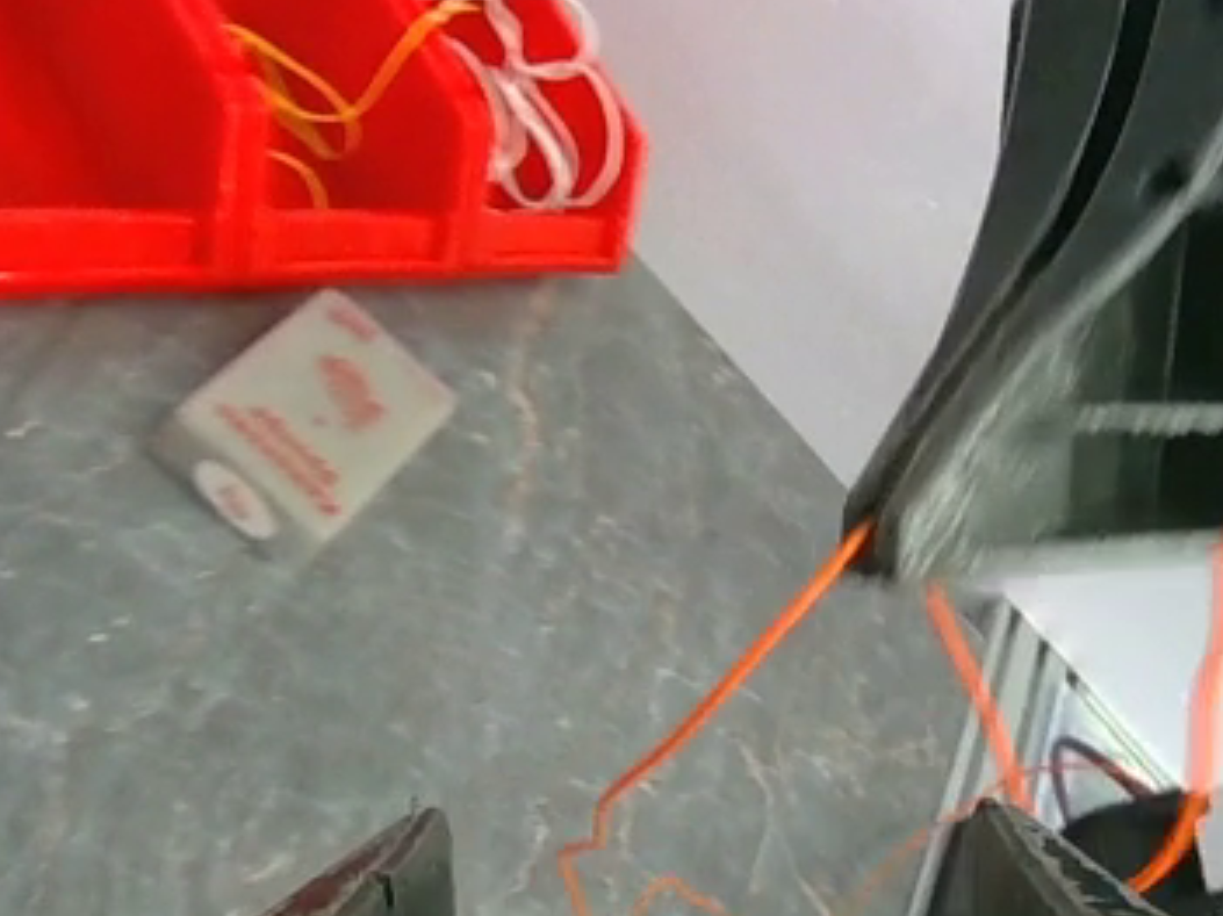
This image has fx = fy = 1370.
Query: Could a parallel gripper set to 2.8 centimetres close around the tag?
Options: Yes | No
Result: No
